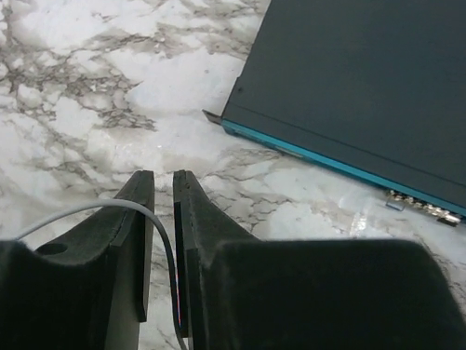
**Question:** Do you need to move left to be aligned with the marble near (72, 35)? True or false?
**Answer:** true

**Question:** How much approach distance remains between the fingertips and the marble near (72, 35), in cm?
**Answer:** 29 centimeters more.

